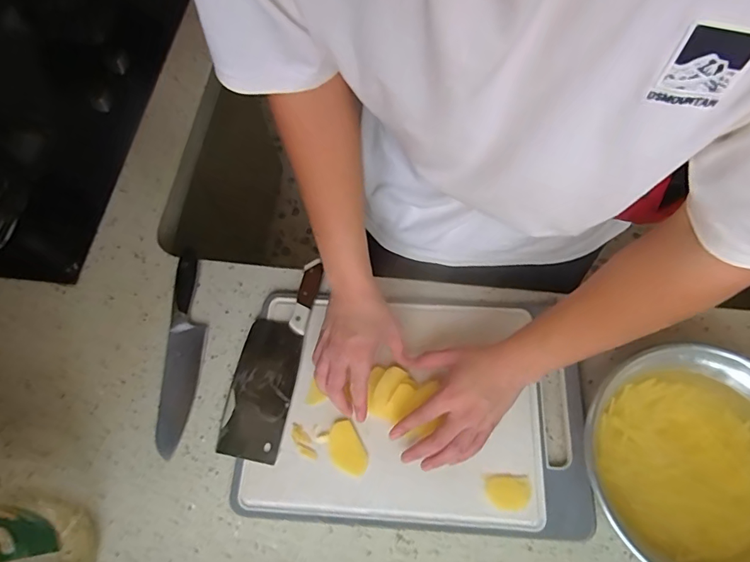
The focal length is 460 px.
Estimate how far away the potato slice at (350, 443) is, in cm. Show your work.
Edge pixels: (335, 420), (361, 475)
Physical span across the line of sight ≈ 7.6 cm
Apparent span = √((361 - 335)² + (475 - 420)²) = 61 px
Depth = focal length × physical span / apparent span = 460 × 7.6 / 61 = 57.3 cm
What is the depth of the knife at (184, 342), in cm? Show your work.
Edge pixels: (195, 252), (168, 459)
Physical span across the line of sight ≈ 28.8 cm
Apparent span = √((195 - 168)² + (459 - 252)²) = 209 px
Depth = focal length × physical span / apparent span = 460 × 28.8 / 209 = 63.4 cm
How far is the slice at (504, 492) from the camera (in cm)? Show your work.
Edge pixels: (484, 492), (531, 492)
Physical span across the line of sight ≈ 5.6 cm
Apparent span = 531 - 484 = 47 px
Depth = focal length × physical span / apparent span = 460 × 5.6 / 47 = 54.8 cm
